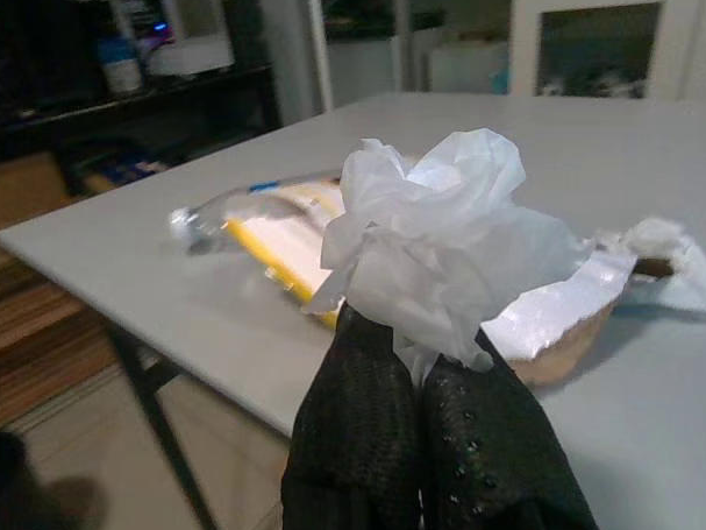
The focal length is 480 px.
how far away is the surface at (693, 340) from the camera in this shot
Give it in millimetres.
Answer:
242 mm
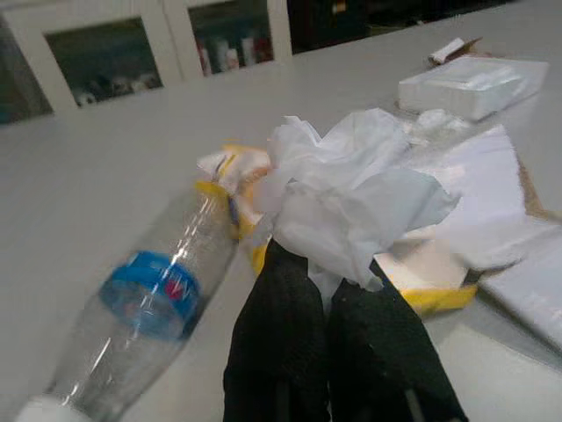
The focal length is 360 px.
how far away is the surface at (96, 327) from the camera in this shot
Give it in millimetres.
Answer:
187 mm
